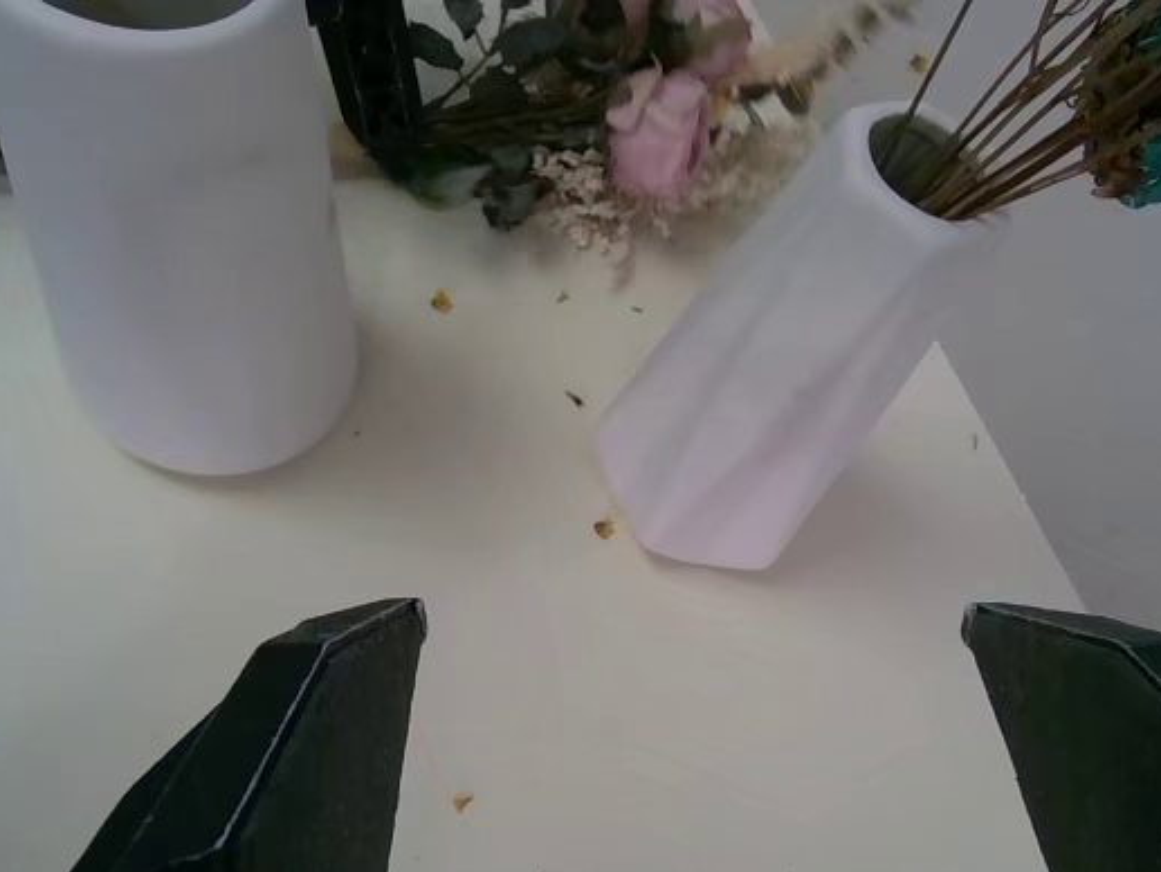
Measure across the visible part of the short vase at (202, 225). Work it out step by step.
Physical span ≈ 6.8 cm
Opposite edges: (31, 245), (336, 210)
Span in the image = √((336 - 31)² + (245 - 210)²) = 307 px
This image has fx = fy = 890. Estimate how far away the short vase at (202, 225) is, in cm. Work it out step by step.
Depth = focal length × physical span / span in the image = 890 × 6.8 / 307 = 19.7 cm
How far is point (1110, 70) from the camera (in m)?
0.160
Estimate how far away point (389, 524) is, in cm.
28.1
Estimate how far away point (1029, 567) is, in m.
0.364
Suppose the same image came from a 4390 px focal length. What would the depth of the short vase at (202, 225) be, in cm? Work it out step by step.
Depth = focal length × physical span / span in the image = 4390 × 6.8 / 307 = 97.2 cm
